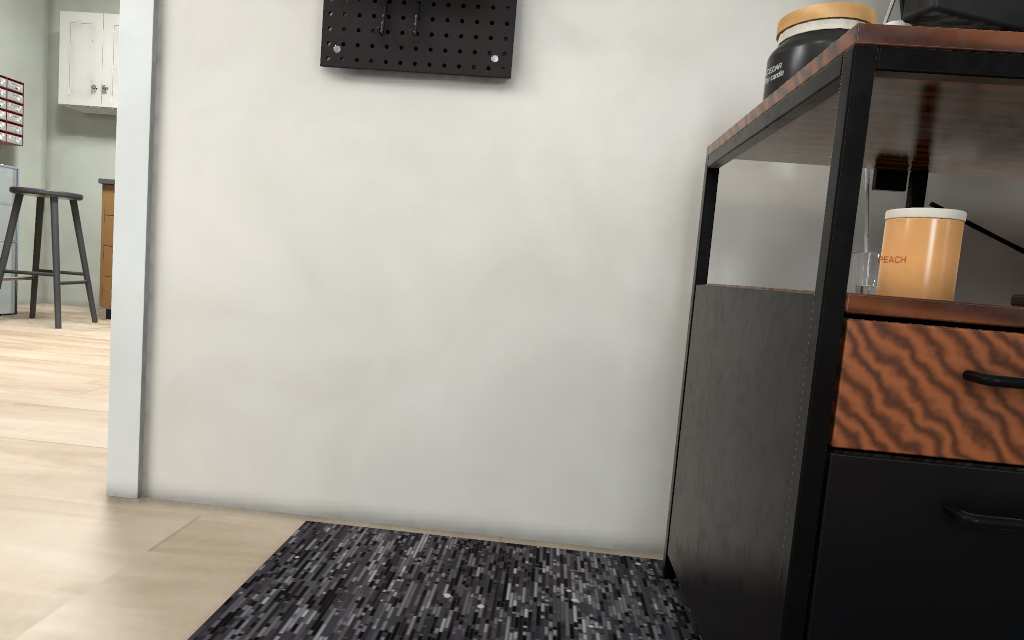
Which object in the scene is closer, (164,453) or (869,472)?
(869,472)

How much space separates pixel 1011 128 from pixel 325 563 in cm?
114.0

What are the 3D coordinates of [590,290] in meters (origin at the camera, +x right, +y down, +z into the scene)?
(0.147, -0.055, 1.144)

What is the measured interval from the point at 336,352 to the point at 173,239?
38.8 cm

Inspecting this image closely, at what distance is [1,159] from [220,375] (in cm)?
406.2

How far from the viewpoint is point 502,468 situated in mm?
1181

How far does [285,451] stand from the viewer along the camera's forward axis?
1.209 metres

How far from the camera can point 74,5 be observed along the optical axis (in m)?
4.215

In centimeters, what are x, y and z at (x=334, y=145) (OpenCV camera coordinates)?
(-33.6, -33.0, 115.6)

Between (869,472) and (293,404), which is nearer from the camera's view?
(869,472)

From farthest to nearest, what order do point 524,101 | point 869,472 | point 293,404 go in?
point 293,404, point 524,101, point 869,472

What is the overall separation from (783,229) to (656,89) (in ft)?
1.126

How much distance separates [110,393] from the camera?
1.210 m

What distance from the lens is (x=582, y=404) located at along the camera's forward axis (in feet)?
3.810

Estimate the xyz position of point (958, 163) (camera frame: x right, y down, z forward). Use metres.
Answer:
(0.670, -0.235, 0.918)

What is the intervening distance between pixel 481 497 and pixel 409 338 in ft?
1.112

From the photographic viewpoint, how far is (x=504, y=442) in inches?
46.35

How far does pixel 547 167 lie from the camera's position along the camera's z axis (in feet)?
3.713

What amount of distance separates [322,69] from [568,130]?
0.475 metres

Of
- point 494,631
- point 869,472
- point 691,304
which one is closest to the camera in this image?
point 869,472

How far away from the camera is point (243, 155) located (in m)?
1.169

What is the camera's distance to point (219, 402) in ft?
3.971

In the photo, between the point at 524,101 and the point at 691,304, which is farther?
the point at 524,101
